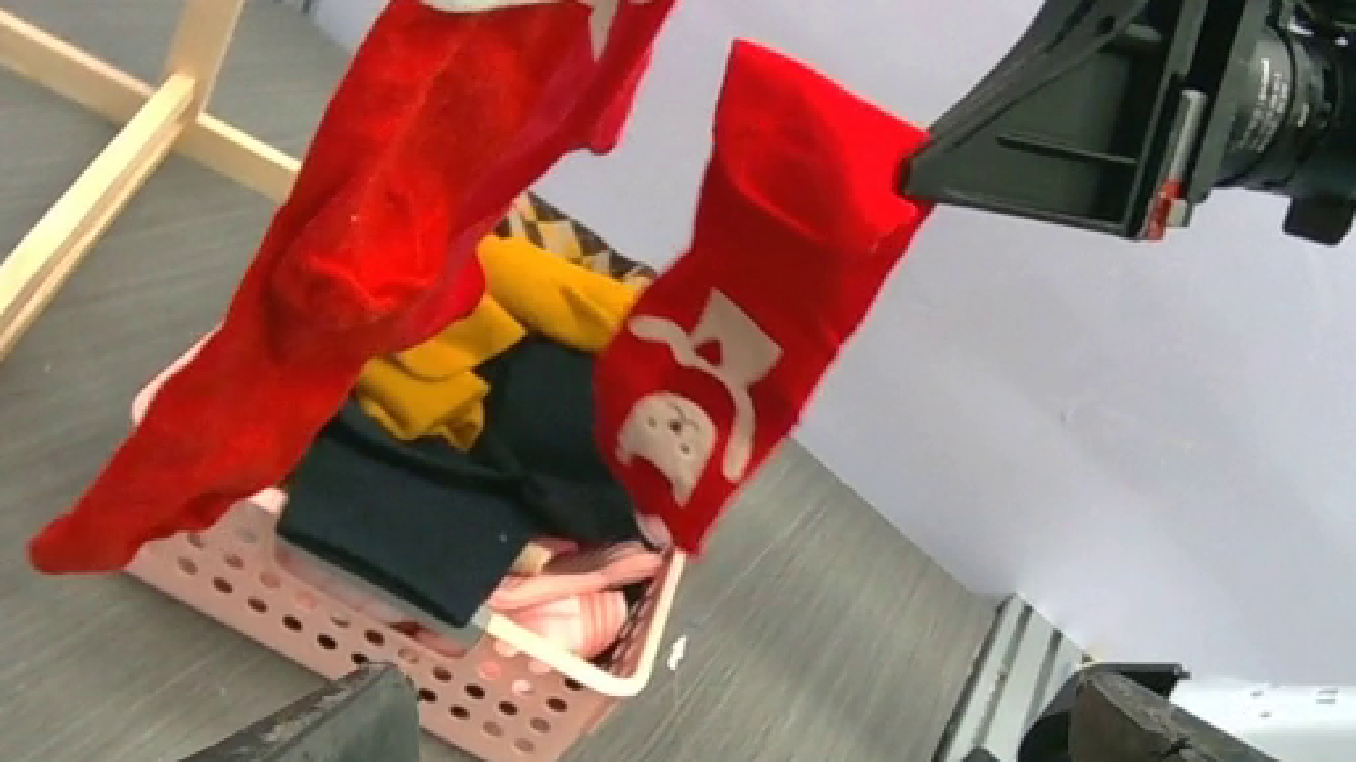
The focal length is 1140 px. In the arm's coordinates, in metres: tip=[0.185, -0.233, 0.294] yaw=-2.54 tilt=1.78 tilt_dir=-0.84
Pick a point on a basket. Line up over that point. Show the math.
Basket: pixel (526, 710)
Spot straight below the gripper: below the image
Gap right in the image ≈ 0.036 m
Gap up in the image ≈ 0.217 m
Image right, in the arm's axes = (cos(yaw), sin(yaw)) = (cos(-2.54), sin(-2.54)) = (-0.824, -0.566)
Image up, in the arm's axes = (-sin(yaw), cos(yaw)) = (0.566, -0.824)
Move = gap right × image right + gap up × image up = 0.036 × (-0.824, -0.566) + 0.217 × (0.566, -0.824) = (0.093, -0.199) m
New position = tip + move = (0.185, -0.233) + (0.093, -0.199) = (0.278, -0.432) m
Length of the move = √(0.093² + (-0.199)²) = 0.220 m
Lined up to begin with (within 0.02 m)? 0.220 ≥ 0.02, so no
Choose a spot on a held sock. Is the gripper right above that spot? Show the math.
Held sock: pixel (761, 280)
Spot straight below the gripper: below the image
Gap right in the image ≈ 0.030 m
Gap up in the image ≈ 0.259 m
Image right, in the arm's axes = (cos(yaw), sin(yaw)) = (cos(-2.54), sin(-2.54)) = (-0.824, -0.566)
Image up, in the arm's axes = (-sin(yaw), cos(yaw)) = (0.566, -0.824)
Move = gap right × image right + gap up × image up = 0.030 × (-0.824, -0.566) + 0.259 × (0.566, -0.824) = (0.122, -0.230) m
New position = tip + move = (0.185, -0.233) + (0.122, -0.230) = (0.307, -0.463) m
Length of the move = √(0.122² + (-0.230)²) = 0.260 m
Lined up (within 0.02 m)? 0.260 ≥ 0.02, so no
